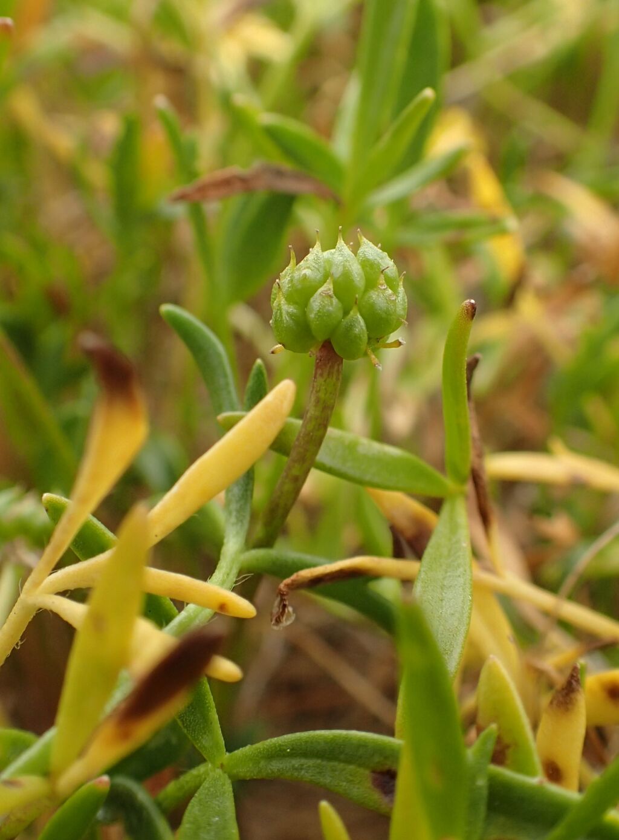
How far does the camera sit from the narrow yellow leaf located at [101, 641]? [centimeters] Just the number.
6.3
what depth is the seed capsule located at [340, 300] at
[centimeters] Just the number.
7.3
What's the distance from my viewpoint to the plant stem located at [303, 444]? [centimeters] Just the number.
7.8
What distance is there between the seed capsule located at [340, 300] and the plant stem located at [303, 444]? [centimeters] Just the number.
1.0
